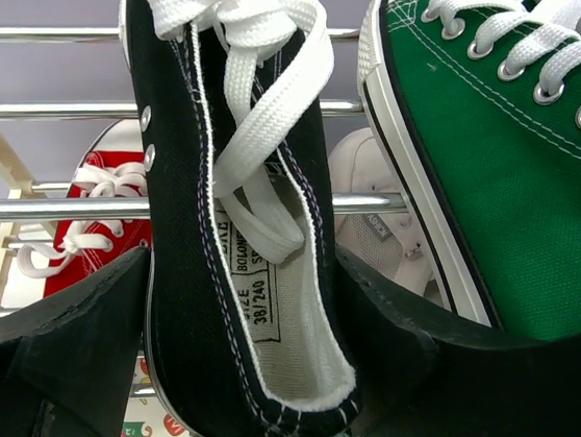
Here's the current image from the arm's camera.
Question: would 200 mm of forward travel leave the gripper short of the red sneaker at (110, 171)
Answer yes or no.
Answer: no

Question: Which direction, left or right, aligns the end effector with the red sneaker at (110, 171)? Reply in plain English.
Answer: Left, that's it.

Question: Which direction and how far sideways to align the fingertips with the silver rod at (48, 209)? Reply in plain English.
Answer: For the silver rod at (48, 209): 82 mm to the left.

Question: fingertips to the silver rod at (48, 209), forward component along the tool axis only? Reply in plain English.
Answer: I'd say 28 mm.

Question: you're the gripper. is the black sneaker at (252, 369) less than 30 mm from your fingertips? Answer yes or no.
Answer: no

